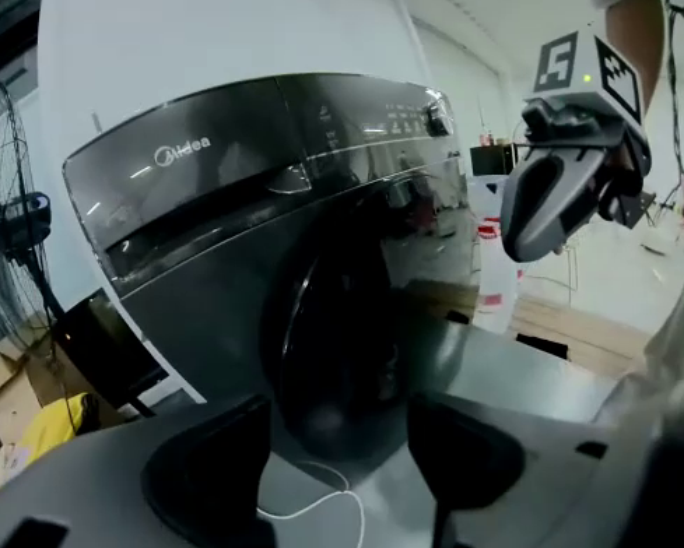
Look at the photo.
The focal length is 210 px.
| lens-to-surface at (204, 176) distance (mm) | 151 |
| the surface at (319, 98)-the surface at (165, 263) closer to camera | surface at (165, 263) |
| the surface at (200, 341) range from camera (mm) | 173 |
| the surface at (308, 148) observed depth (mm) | 192 |
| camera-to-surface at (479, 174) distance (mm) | 1948 |
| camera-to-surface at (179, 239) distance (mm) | 154 |
